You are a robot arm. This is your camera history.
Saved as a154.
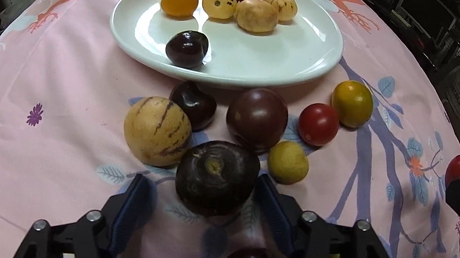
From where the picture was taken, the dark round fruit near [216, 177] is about 0.101 metres away.
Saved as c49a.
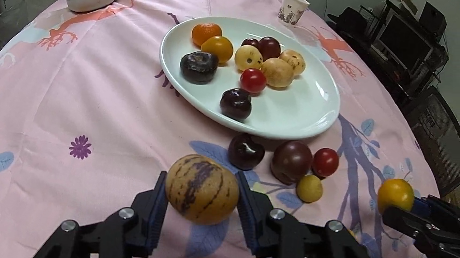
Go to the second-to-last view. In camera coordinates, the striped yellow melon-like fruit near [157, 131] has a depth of 0.102 metres.
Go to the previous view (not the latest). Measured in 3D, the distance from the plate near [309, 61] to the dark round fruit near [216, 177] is 0.147 metres.
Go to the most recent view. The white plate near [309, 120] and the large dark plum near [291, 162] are 0.095 metres apart.
